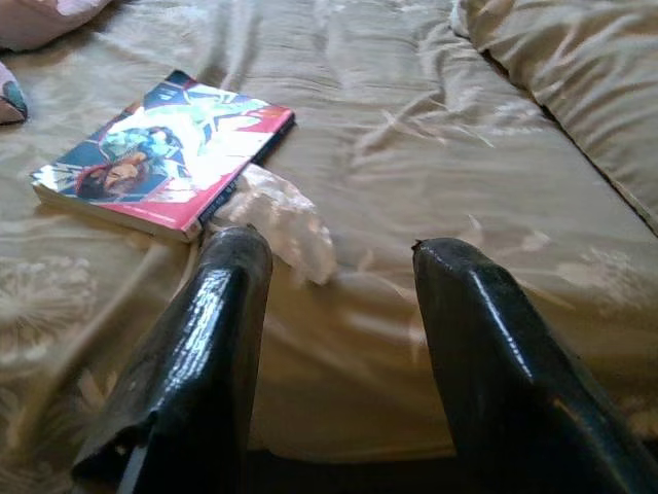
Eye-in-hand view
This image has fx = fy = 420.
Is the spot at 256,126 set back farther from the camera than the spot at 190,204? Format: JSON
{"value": true}
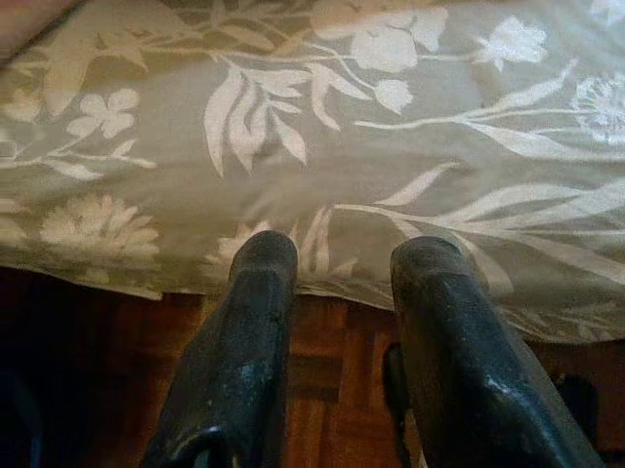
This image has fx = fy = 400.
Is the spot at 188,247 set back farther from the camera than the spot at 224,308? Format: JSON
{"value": true}
